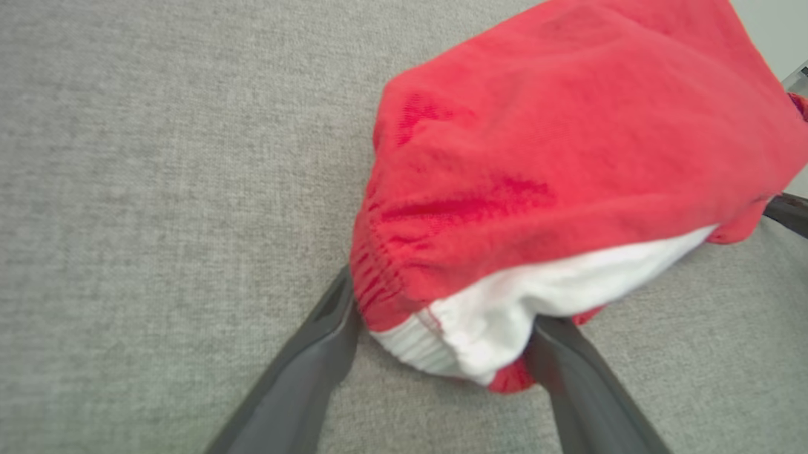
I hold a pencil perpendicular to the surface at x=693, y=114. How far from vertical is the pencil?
10°.
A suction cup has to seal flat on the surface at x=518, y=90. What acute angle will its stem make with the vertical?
35°.
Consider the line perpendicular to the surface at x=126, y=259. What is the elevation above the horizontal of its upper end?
90°.
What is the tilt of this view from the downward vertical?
34°.
